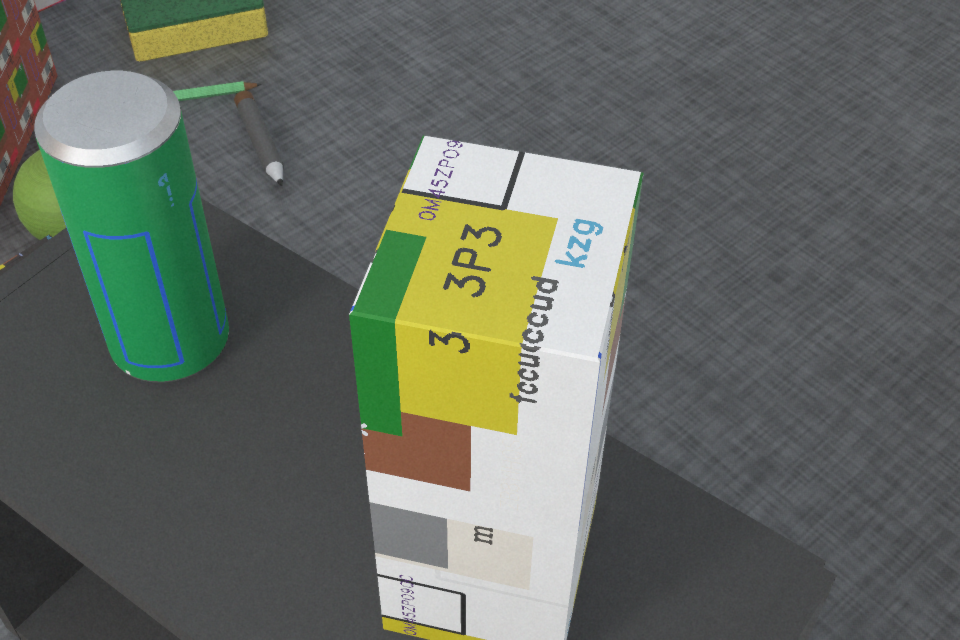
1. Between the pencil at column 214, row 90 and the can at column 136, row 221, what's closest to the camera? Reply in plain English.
It looks like the can is nearer.
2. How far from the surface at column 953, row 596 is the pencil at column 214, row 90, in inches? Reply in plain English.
I'd say 26.6in.
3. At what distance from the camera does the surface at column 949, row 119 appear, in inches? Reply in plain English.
About 40.2in.
